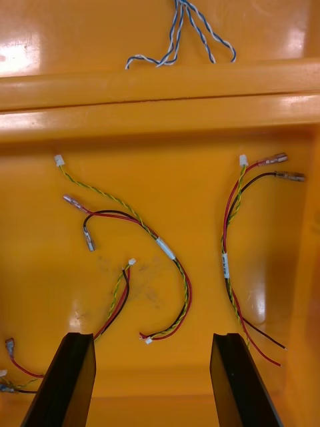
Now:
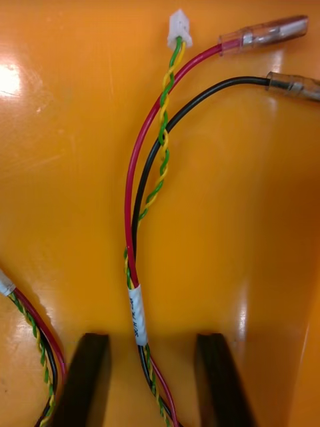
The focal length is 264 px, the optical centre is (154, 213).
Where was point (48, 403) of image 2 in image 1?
[183, 308]
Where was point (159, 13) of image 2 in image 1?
[235, 154]
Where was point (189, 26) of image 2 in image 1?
[246, 159]
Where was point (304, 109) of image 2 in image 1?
[289, 181]
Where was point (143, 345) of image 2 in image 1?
[227, 278]
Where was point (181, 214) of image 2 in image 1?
[243, 222]
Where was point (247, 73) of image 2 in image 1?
[267, 171]
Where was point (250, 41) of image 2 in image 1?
[268, 162]
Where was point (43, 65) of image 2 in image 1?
[193, 173]
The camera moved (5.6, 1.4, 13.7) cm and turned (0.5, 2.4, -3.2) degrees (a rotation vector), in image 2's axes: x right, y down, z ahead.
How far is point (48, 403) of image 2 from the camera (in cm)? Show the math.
In image 1: (183, 308)
Lens distortion: too large to triangulate
Depth ≈ 10.8 cm
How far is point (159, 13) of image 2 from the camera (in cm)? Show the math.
In image 1: (235, 154)
Lens distortion: small
With the camera's turn undone = (235, 154) rotated by (-0.5, -2.4, 3.2) degrees = (226, 161)
Shift in y = 161 − 13 = 148 px
Pixels from centre = 161 − 213 = -52 px
Depth = (focal length × move down − pixels from centre × move ahead) / shift = (264 × 1.4 − (-52) × 13.7) / 148 = (369.6 − (-712.4)) / 148 = 1082 / 148 = 7.3 cm
